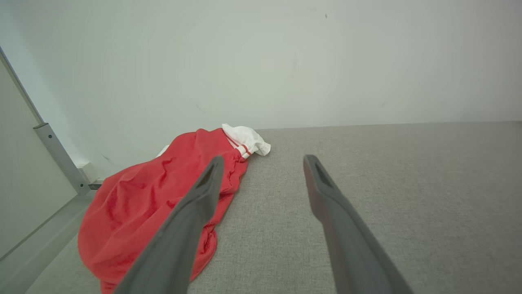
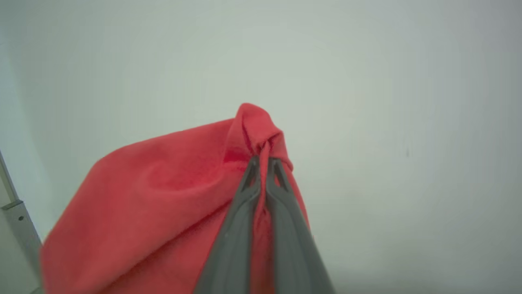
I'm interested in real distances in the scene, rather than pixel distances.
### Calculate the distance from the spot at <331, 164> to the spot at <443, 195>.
9.3 inches

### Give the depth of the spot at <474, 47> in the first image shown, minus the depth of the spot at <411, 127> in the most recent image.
5.0 inches

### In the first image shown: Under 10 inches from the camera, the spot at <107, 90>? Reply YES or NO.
NO

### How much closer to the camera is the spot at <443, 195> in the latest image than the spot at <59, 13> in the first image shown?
6.8 inches

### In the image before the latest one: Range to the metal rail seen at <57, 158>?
27.4 inches

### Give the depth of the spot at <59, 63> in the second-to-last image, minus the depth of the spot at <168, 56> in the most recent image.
8.5 inches

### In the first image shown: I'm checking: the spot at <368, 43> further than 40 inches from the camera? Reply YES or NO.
NO

